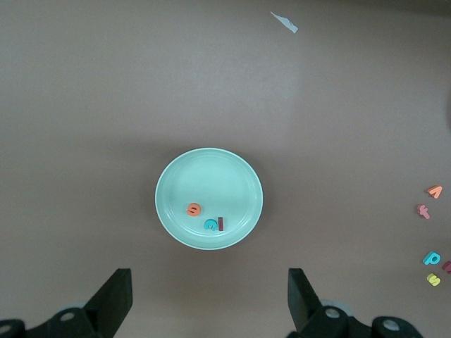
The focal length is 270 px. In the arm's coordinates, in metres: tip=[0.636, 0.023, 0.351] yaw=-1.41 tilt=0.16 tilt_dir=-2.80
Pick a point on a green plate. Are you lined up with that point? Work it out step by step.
Green plate: pixel (176, 176)
Spot straight below the gripper: (216, 159)
Offset right in the picture ≈ -0.075 m
Offset up in the picture ≈ -0.030 m
Picture right, in the arm's axes = (cos(yaw), sin(yaw)) = (cos(-1.41), sin(-1.41)) = (0.160, -0.987)
Picture up, in the arm's axes = (-sin(yaw), cos(yaw)) = (0.987, 0.160)
Move = offset right × picture right + offset up × picture up = -0.075 × (0.160, -0.987) + (-0.030) × (0.987, 0.160) = (-0.042, 0.069) m
Target = tip + move = (0.636, 0.023) + (-0.042, 0.069) = (0.594, 0.092) m
Distance to move = √((-0.042)² + 0.069²) = 0.081 m
Lined up (within 0.02 m)? 0.081 ≥ 0.02, so no
